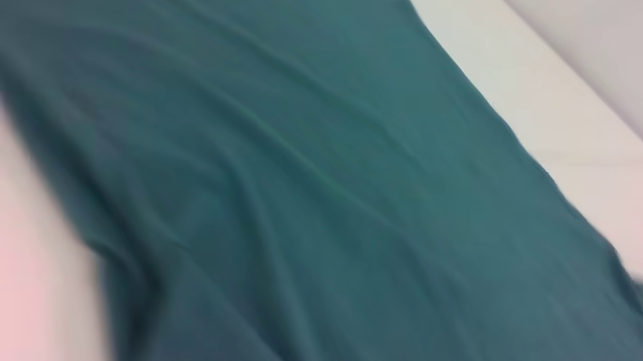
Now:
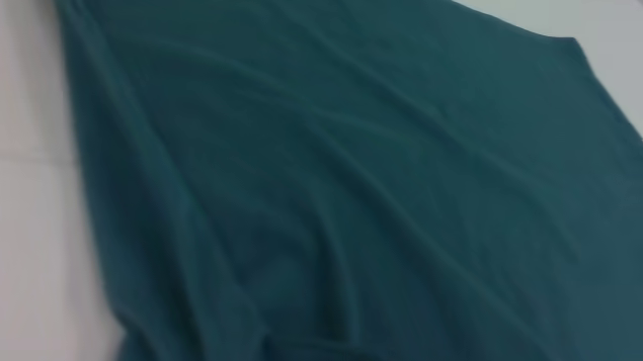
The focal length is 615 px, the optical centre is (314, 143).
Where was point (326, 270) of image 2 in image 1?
[240, 194]
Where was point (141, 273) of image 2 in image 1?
[99, 212]
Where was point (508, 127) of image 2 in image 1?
[360, 71]
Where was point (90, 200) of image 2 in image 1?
[41, 161]
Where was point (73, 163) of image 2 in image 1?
[16, 133]
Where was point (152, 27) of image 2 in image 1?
[48, 10]
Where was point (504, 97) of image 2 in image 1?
[354, 46]
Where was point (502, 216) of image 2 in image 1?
[364, 141]
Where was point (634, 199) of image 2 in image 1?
[458, 118]
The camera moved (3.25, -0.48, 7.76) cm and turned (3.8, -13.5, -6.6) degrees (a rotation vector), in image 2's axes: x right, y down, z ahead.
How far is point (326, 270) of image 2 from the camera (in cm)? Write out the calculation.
Match in image 1: (240, 194)
Lens distortion: small
Without the rotation = (240, 194) rotated by (-3.8, 13.5, 6.6) degrees = (377, 235)
Disparity in x = 377 − 326 = 51 px
Pixels from centre = 377 − 314 = 63 px
Depth = (focal length × move right − pixels from centre × move ahead) / disparity = (615 × 3.25 − 63 × 7.76) / 51 = (1998.75 − 488.88) / 51 = 1509.87 / 51 = 29.6 cm
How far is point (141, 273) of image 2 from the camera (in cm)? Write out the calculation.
Match in image 1: (99, 212)
Lens distortion: small
Without the rotation = (99, 212) rotated by (-3.8, 13.5, 6.6) degrees = (242, 233)
Disparity in x = 242 − 141 = 101 px
Pixels from centre = 242 − 314 = -72 px
Depth = (focal length × move right − pixels from centre × move ahead) / disparity = (615 × 3.25 − (-72) × 7.76) / 101 = (1998.75 − (-558.72)) / 101 = 2557.47 / 101 = 25.3 cm
